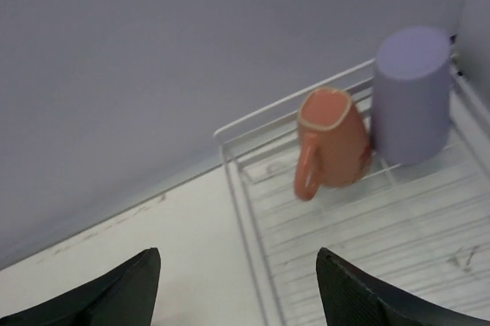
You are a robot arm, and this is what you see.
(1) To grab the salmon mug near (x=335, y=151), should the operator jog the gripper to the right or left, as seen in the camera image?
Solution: right
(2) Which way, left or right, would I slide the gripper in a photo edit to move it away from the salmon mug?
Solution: left
